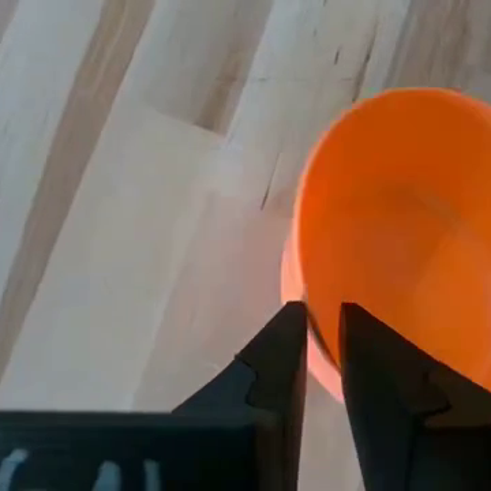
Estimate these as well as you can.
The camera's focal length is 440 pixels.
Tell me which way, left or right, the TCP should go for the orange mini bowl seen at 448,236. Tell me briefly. From what I can see, right.
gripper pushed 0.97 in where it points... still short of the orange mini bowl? Yep
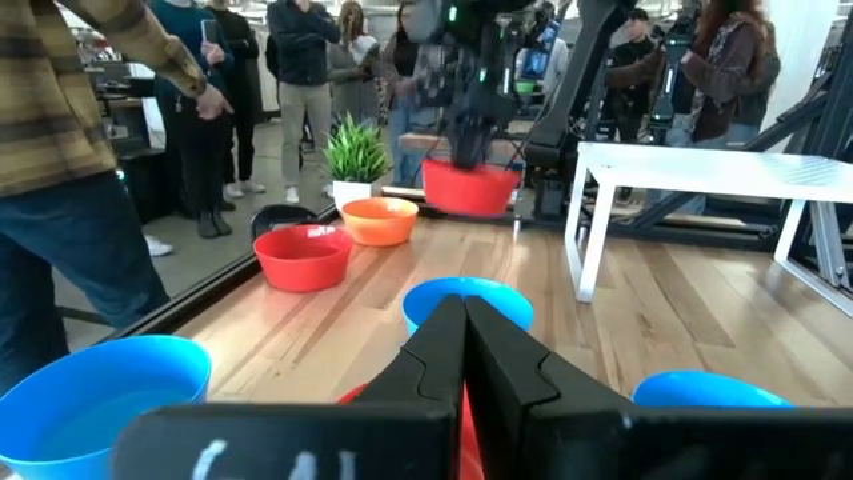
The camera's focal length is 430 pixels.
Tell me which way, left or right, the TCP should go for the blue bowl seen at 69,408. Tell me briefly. From what I can see, left.
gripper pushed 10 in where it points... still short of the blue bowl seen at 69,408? Nope
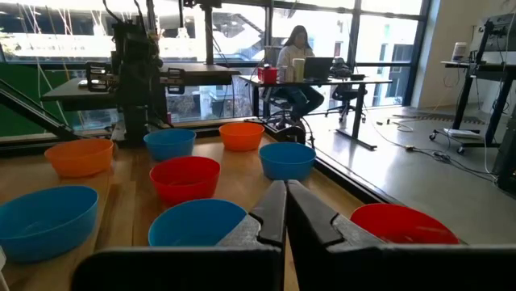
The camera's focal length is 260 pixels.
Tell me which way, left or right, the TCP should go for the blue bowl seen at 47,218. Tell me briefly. From what I can see, left.
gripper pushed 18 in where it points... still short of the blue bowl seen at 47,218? Nope
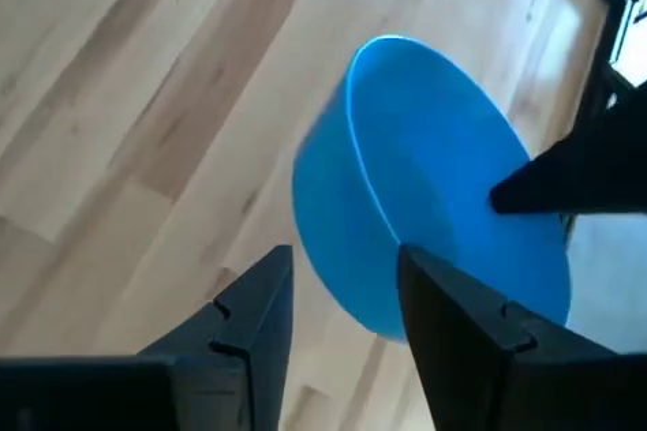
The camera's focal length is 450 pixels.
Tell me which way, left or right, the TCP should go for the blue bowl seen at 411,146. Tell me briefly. From what I can see, right.
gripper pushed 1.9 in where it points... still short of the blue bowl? Yep
